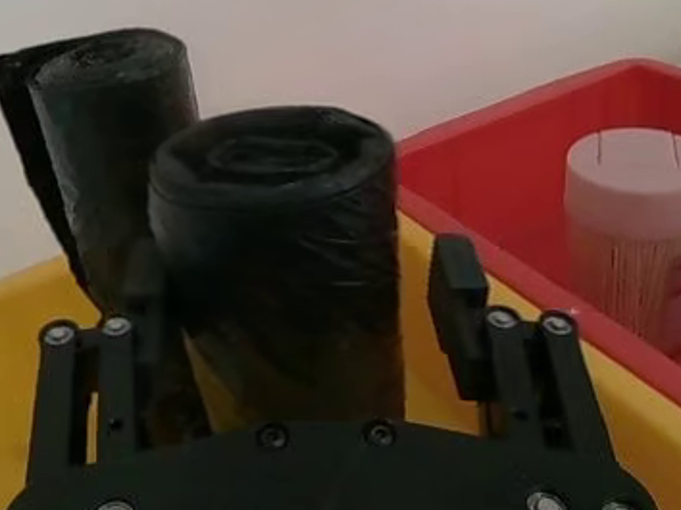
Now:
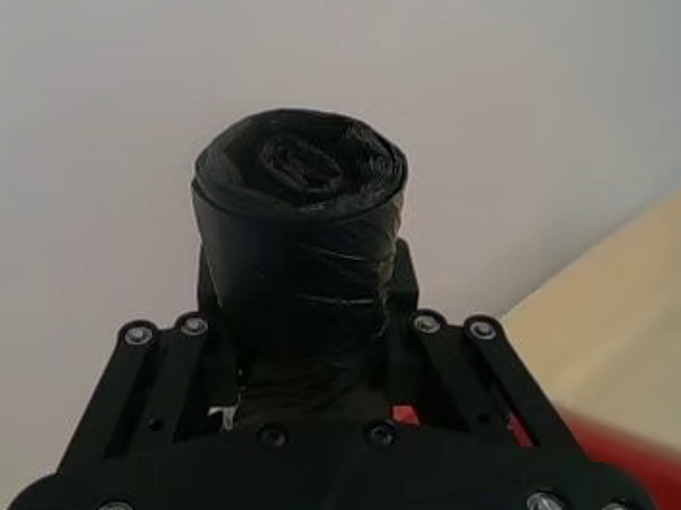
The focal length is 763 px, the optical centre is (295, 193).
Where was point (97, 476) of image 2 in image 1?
on the gripper
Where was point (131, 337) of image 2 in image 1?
on the gripper
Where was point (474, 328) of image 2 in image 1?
on the gripper
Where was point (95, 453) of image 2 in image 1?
on the gripper
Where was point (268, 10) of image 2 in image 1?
out of view
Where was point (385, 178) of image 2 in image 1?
moved
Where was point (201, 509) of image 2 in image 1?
on the gripper
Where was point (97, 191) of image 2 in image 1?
out of view
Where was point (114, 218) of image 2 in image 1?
out of view
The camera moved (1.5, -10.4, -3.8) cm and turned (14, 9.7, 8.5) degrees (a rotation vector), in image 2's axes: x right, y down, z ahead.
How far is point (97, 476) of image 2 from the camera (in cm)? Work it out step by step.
Same point in image 1: it moves with the camera, so can't triangulate
Depth by eye ≈ 10.8 cm
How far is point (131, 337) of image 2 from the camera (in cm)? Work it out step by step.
Same point in image 1: it moves with the camera, so can't triangulate
Depth by eye ≈ 15.1 cm
